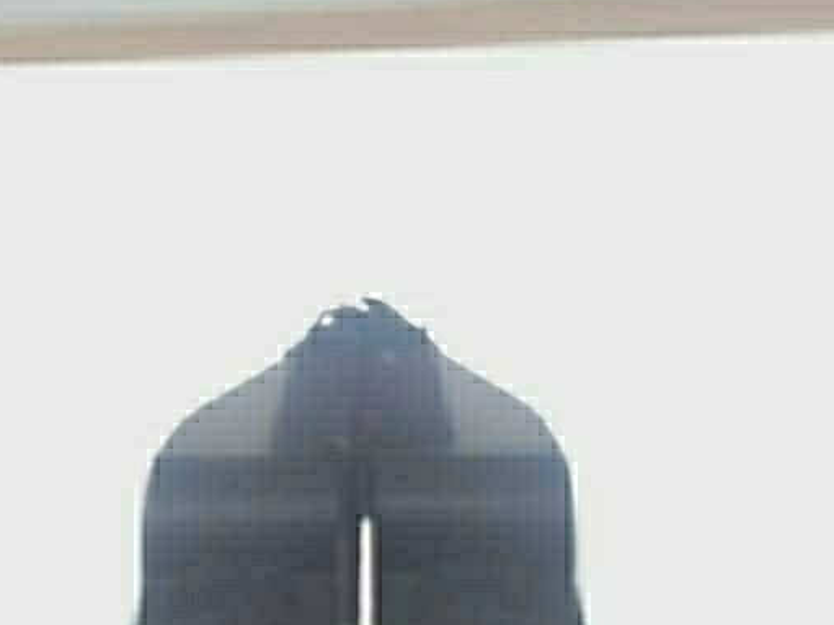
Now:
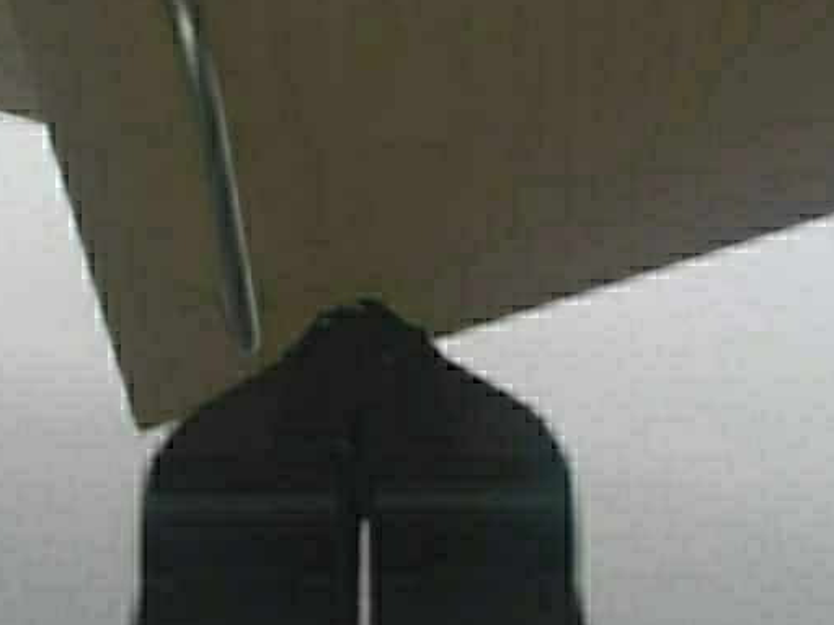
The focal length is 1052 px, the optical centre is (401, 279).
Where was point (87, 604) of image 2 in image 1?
out of view
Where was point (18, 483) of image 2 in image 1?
out of view
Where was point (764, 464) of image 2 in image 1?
out of view
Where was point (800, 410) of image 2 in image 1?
out of view
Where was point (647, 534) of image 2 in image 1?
out of view
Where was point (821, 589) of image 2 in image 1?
out of view
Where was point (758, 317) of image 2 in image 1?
out of view
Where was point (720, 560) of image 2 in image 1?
out of view
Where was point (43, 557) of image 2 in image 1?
out of view
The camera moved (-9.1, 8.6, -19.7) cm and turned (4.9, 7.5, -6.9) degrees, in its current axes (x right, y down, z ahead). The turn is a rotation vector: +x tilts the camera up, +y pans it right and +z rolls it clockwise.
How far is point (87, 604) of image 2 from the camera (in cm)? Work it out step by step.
Match in image 1: out of view, so can't triangulate
Estimated depth ≈ 57.1 cm
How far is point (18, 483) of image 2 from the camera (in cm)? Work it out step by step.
Match in image 1: out of view, so can't triangulate
Estimated depth ≈ 62.5 cm
